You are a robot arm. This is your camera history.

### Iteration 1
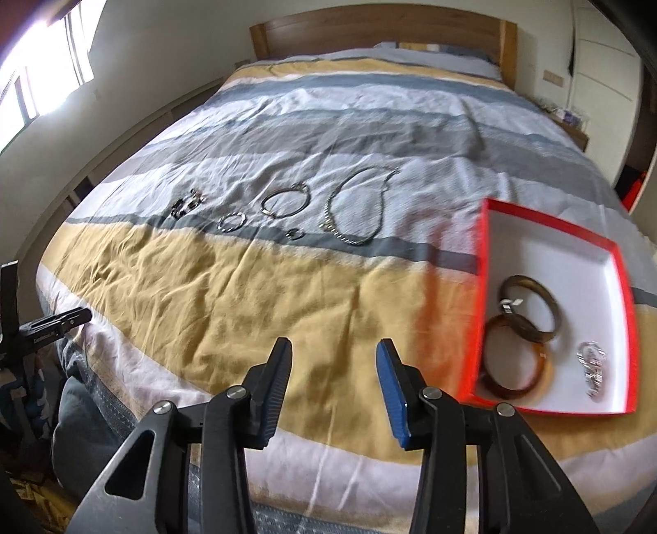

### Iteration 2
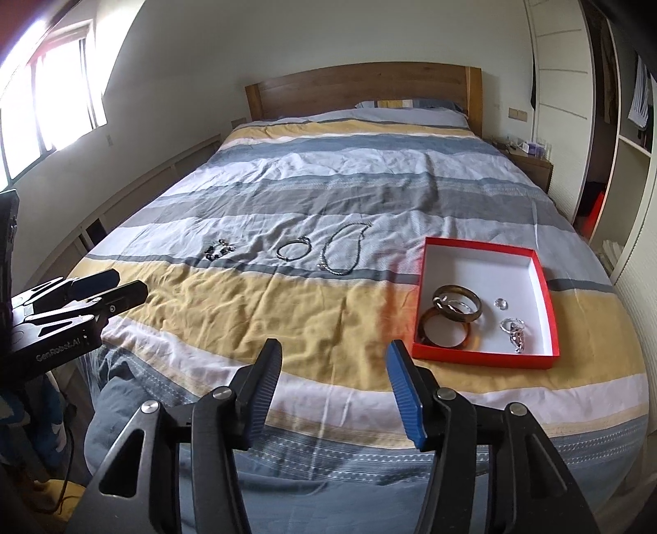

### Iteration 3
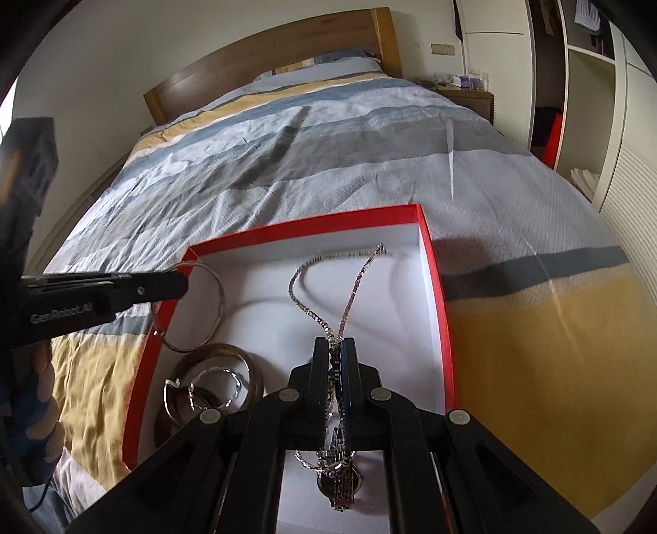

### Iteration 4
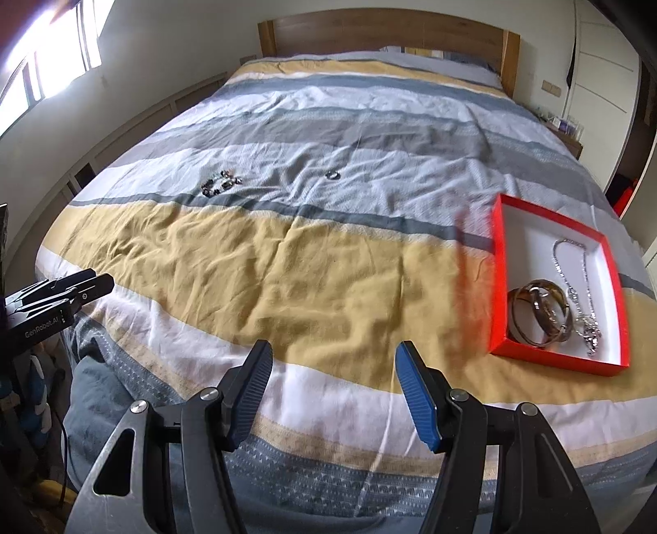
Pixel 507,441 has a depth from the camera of 5.4 cm.
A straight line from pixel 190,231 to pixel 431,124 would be 54.3 cm long.
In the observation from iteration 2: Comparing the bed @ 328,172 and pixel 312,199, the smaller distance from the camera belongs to pixel 312,199.
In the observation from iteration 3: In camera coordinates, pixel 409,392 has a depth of 12.7 cm.
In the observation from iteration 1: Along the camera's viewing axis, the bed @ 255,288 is 24.9 cm out.
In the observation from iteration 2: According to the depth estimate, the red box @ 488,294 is 33.9 cm from the camera.
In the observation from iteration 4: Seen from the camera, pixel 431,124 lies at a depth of 47.8 cm.
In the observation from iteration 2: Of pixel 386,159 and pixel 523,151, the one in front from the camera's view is pixel 386,159.
